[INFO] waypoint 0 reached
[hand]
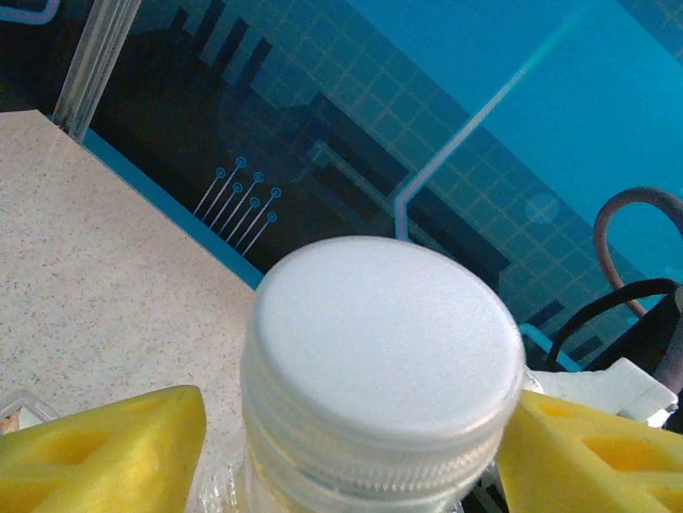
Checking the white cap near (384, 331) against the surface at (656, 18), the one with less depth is the white cap near (384, 331).
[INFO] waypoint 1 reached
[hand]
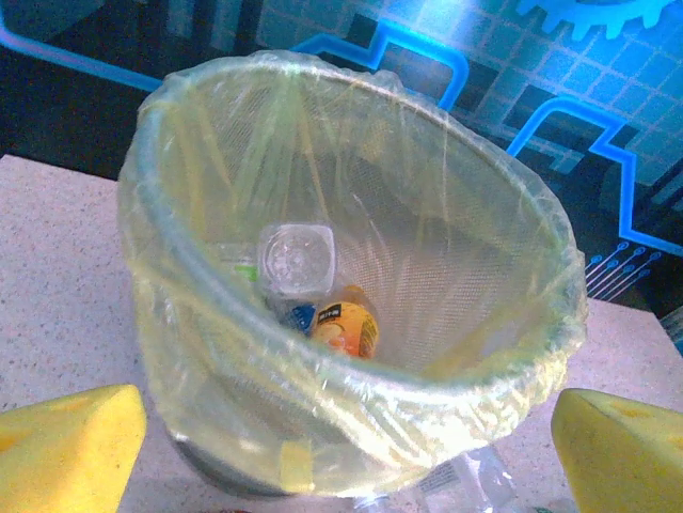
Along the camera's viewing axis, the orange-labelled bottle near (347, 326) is 0.338 metres out.
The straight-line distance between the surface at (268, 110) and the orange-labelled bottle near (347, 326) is 0.179 metres.
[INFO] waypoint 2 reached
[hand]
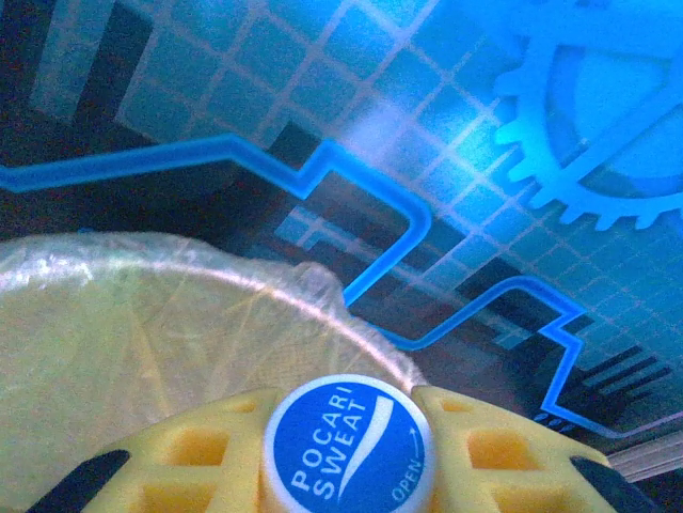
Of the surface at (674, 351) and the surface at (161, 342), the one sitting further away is the surface at (674, 351).
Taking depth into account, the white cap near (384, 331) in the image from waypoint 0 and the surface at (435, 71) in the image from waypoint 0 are 0.558 metres apart.
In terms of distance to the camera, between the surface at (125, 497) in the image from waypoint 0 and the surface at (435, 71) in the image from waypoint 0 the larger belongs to the surface at (435, 71) in the image from waypoint 0.
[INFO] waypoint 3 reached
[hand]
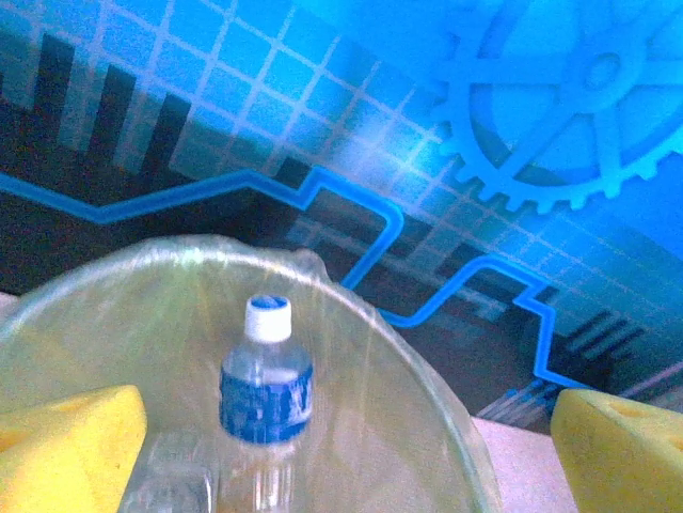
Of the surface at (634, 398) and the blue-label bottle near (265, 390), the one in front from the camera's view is the blue-label bottle near (265, 390).
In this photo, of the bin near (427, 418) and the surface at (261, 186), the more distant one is the surface at (261, 186).
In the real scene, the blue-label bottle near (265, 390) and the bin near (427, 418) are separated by 0.107 metres, point to point.
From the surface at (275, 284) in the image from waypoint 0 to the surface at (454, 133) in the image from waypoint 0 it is 0.558 metres.
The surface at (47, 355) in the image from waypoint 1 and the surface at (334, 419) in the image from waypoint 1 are 0.348 metres apart.
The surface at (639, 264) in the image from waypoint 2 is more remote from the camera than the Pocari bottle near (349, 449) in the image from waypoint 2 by 0.316 metres.
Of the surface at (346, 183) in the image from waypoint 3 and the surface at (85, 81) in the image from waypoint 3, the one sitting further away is the surface at (346, 183) in the image from waypoint 3.
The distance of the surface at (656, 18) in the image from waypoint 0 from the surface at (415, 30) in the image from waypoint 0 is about 0.269 metres.
